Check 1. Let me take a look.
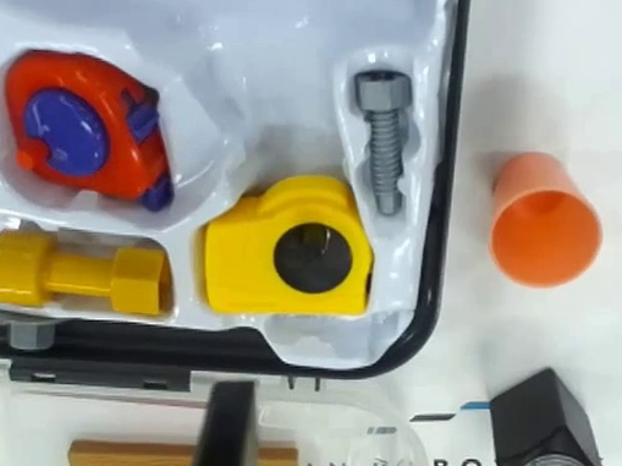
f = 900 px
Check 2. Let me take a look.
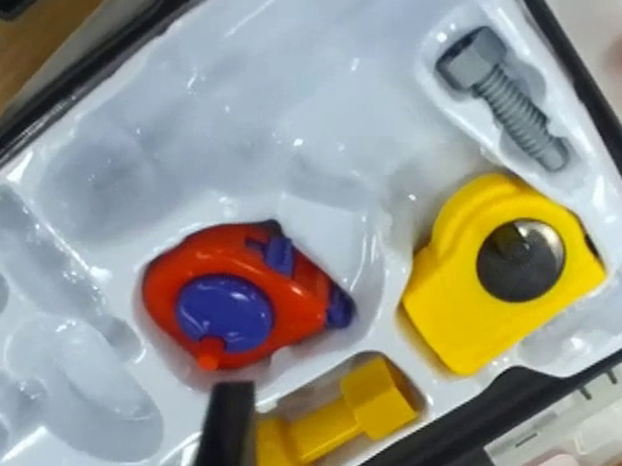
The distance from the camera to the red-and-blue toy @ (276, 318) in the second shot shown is 31 centimeters.
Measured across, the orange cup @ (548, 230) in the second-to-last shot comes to 4 centimeters.
